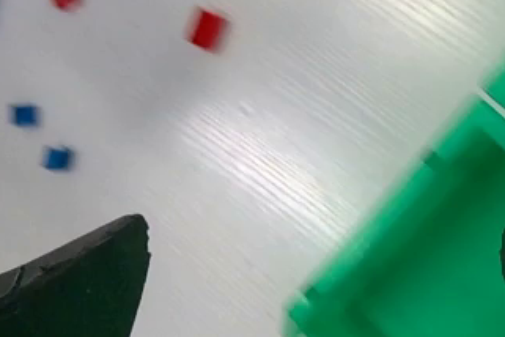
(1) Horizontal centring check: should the bright green plastic divided tray at 400,323 move left or right, with the camera held still?
Solution: left
(2) Measured directly from the gripper's fingertips, is the square blue lego at 57,156 at most 60 cm away?
Solution: yes
(3) Which horizontal direction in the frame leads the small red square plastic brick at 208,30 to the bright green plastic divided tray at 400,323?
Solution: right
(4) Judging by the image, which way, down or up, should the small red square plastic brick at 208,30 go to reach the bright green plastic divided tray at 400,323?
Solution: down
